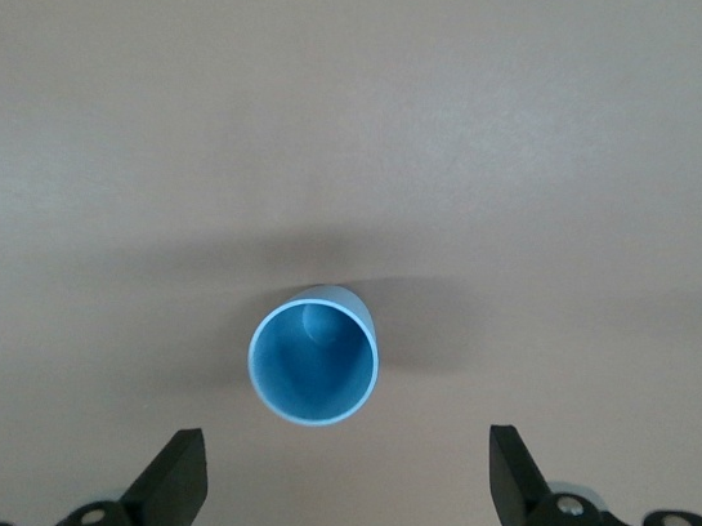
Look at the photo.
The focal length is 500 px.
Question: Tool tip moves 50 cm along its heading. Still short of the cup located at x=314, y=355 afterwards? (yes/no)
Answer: No.

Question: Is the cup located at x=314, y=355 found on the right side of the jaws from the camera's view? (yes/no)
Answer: No.

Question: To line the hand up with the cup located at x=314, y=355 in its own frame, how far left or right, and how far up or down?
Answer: 3.8 cm left; 4.3 cm down.

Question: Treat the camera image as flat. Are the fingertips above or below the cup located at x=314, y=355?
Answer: Below.

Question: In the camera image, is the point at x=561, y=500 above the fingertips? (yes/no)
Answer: No.

